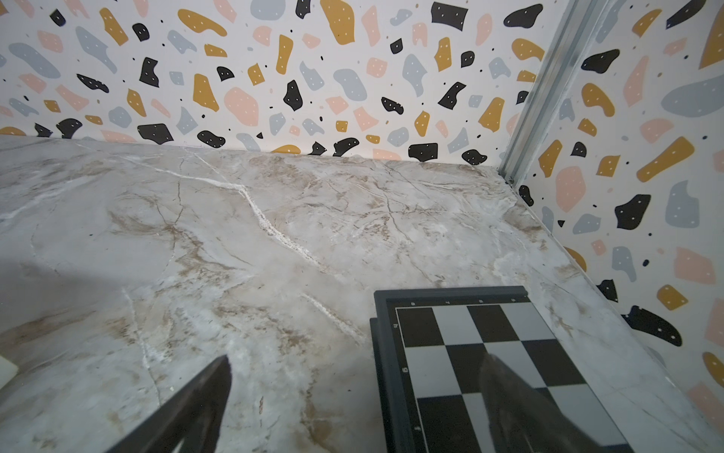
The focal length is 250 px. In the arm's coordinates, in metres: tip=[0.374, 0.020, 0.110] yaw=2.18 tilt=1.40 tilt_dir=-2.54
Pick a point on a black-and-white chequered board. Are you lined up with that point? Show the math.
Black-and-white chequered board: pixel (489, 333)
Going straight down, the gripper lands: below the picture
Error right in the picture ≈ 0.094 m
Error up in the picture ≈ 0.054 m
Picture right, in the arm's axes = (cos(yaw), sin(yaw)) = (cos(2.18), sin(2.18)) = (-0.572, 0.820)
Picture up, in the arm's axes = (-sin(yaw), cos(yaw)) = (-0.820, -0.572)
Move = error right × picture right + error up × picture up = 0.094 × (-0.572, 0.820) + 0.054 × (-0.820, -0.572) = (-0.098, 0.046) m
New position = tip + move = (0.374, 0.020) + (-0.098, 0.046) = (0.276, 0.066) m
Distance to move = √((-0.098)² + 0.046²) = 0.108 m
Lined up (within 0.02 m)? 0.108 ≥ 0.02, so no
